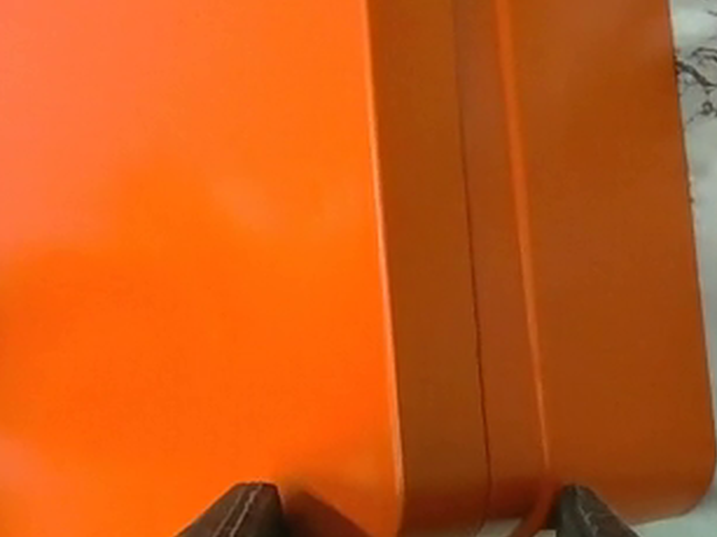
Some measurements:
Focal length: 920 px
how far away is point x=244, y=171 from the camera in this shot 0.160 m
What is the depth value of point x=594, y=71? 0.164 m
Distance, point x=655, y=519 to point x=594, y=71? 0.084 m
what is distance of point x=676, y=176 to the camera 0.176 m
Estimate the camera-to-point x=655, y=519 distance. 0.166 m
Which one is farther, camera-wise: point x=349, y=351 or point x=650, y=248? point x=650, y=248
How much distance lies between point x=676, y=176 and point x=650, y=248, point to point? 0.020 m
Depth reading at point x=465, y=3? 0.147 m
